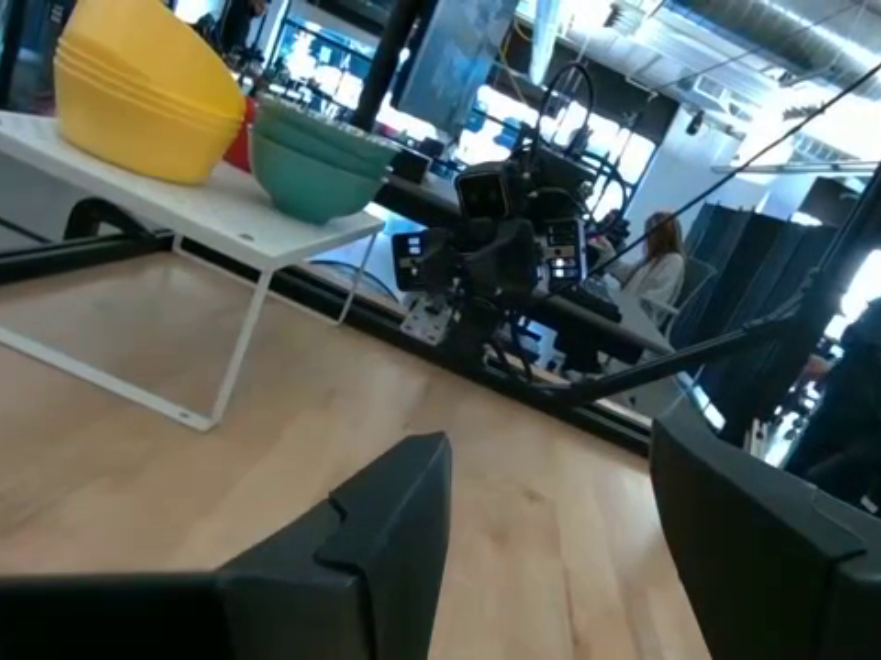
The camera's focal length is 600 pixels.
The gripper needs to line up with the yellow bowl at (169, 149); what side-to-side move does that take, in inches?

8.9in to the left.

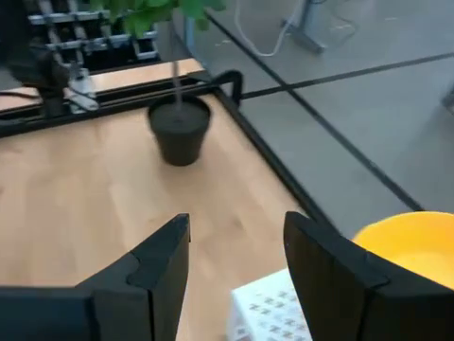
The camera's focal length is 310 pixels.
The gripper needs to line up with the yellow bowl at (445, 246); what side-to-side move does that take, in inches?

8.5in to the right.

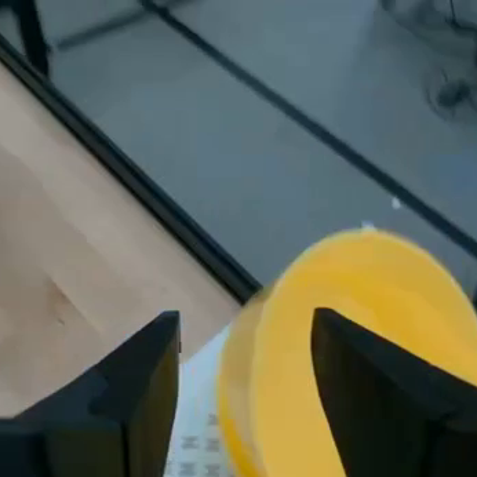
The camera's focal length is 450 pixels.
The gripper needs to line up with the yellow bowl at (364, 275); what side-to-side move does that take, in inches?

2.5in to the right.

